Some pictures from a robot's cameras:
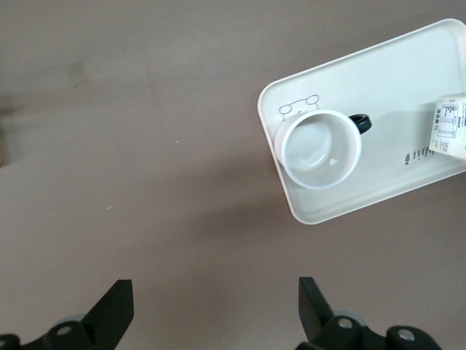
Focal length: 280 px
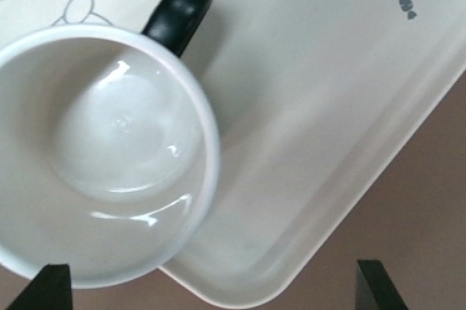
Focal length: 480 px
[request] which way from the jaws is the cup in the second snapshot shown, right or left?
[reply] Left
